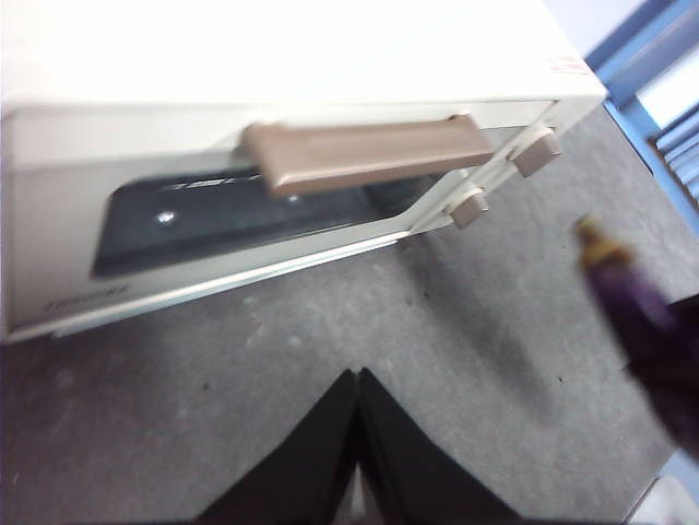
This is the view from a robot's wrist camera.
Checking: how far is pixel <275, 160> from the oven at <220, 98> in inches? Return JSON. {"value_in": 1.1}
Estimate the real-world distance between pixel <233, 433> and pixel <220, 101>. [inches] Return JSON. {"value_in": 8.9}
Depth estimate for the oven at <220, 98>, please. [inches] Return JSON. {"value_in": 6.5}
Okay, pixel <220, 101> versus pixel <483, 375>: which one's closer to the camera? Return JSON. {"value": "pixel <220, 101>"}
